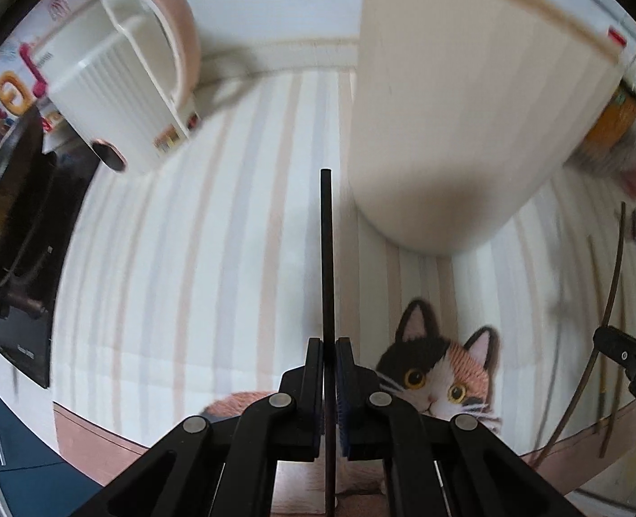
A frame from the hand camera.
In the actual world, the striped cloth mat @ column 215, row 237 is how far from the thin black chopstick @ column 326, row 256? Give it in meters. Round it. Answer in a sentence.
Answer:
The distance of the striped cloth mat @ column 215, row 237 from the thin black chopstick @ column 326, row 256 is about 0.15 metres.
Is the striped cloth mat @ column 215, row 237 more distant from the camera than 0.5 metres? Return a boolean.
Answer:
False
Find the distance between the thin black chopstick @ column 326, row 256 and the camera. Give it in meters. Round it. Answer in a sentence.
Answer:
From the lens, the thin black chopstick @ column 326, row 256 is about 0.13 metres away.
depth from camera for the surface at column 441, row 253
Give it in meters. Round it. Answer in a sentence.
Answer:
The surface at column 441, row 253 lies at roughly 0.21 metres from the camera.
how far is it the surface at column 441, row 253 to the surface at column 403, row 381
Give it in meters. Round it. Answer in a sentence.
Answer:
A straight line from the surface at column 441, row 253 to the surface at column 403, row 381 would be 0.11 metres long.
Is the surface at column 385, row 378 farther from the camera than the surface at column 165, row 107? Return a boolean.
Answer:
False
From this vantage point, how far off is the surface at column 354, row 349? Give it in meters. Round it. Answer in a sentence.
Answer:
The distance from the camera to the surface at column 354, row 349 is 0.20 metres.
